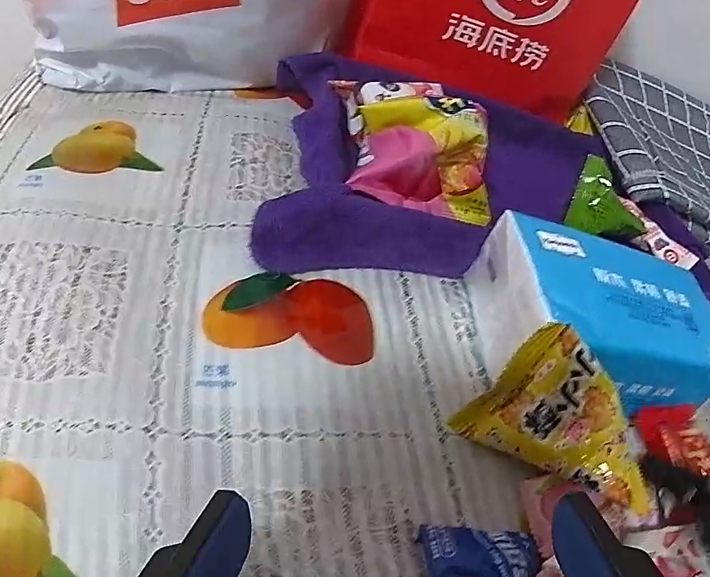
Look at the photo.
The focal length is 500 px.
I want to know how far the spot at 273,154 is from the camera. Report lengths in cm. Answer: 31.9 centimeters
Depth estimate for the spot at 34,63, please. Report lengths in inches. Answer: 13.7 inches
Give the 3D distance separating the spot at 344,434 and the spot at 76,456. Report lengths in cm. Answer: 11.0 centimeters
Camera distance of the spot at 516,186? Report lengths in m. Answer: 0.381 meters
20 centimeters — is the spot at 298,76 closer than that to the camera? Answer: no
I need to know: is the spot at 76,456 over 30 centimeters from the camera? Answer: no
